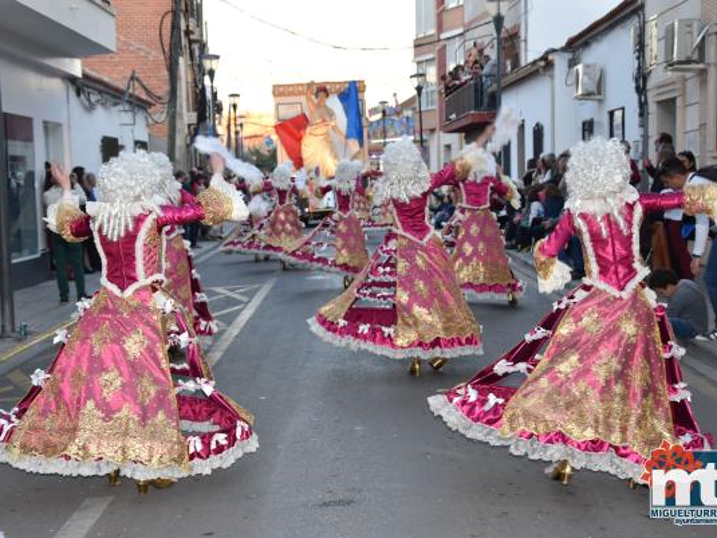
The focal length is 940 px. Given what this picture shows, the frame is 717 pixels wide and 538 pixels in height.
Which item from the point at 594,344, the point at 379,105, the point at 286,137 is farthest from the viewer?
the point at 379,105

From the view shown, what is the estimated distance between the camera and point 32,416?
5.07m

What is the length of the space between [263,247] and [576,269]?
615 centimetres

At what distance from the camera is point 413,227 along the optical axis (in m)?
8.11

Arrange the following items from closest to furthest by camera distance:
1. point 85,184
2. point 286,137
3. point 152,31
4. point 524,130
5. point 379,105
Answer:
point 85,184 < point 286,137 < point 524,130 < point 152,31 < point 379,105

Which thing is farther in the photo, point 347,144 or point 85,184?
point 347,144

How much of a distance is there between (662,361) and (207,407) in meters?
2.61

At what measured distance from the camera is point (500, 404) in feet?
17.1

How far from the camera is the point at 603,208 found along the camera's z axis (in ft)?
16.9

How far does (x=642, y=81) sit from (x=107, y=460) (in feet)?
47.4

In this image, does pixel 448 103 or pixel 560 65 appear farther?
pixel 448 103

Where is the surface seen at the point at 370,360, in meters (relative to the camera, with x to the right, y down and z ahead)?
(0.11, 0.86, 8.86)

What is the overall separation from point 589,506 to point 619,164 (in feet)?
5.99

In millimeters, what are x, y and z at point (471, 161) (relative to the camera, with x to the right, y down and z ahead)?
(932, -888, 7795)

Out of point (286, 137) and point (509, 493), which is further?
point (286, 137)

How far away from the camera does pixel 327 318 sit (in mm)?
8317

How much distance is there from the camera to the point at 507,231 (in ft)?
67.3

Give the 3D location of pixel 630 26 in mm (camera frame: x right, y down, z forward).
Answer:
(5577, -4974, 19368)

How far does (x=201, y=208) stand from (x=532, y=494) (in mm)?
2447

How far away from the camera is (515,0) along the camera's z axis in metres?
30.1

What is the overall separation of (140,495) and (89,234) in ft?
5.11

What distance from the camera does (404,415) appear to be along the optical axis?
6.81 meters

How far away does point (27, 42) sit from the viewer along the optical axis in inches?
644
